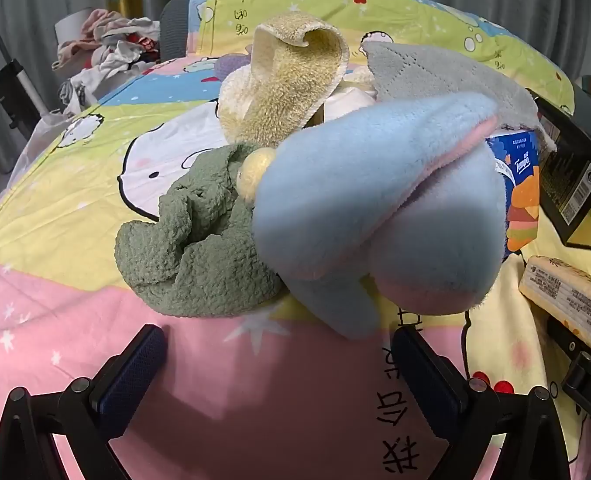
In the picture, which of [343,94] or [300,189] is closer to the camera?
[300,189]

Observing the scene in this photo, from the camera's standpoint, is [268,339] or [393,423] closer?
[393,423]

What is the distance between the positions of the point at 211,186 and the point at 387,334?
101mm

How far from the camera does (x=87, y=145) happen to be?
19.5 cm

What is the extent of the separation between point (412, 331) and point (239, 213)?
0.087m

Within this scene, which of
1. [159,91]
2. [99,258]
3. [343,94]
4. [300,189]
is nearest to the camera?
[300,189]

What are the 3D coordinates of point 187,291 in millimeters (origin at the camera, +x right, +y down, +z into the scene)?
(-40, 19, 93)

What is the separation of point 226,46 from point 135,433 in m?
0.578

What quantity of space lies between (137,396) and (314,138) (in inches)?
3.92

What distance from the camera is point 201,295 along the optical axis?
0.309 ft

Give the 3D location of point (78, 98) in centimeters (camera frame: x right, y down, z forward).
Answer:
(-46.8, -32.0, 38.4)

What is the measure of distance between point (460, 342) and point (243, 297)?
99 mm

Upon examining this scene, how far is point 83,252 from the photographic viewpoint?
12.2 centimetres

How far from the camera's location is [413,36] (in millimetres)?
380

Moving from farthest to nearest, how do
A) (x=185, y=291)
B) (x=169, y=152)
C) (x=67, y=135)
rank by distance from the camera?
(x=67, y=135), (x=169, y=152), (x=185, y=291)

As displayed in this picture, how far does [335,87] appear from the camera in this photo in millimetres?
137

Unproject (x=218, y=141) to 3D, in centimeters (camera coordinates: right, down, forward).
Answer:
(-5.9, -7.8, 19.5)

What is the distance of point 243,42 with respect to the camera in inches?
16.24

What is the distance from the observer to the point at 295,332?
10.6 cm

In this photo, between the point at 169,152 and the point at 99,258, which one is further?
the point at 169,152

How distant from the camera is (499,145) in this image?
10.1 centimetres

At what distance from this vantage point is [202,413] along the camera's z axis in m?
0.080

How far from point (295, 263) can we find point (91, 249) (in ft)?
0.427
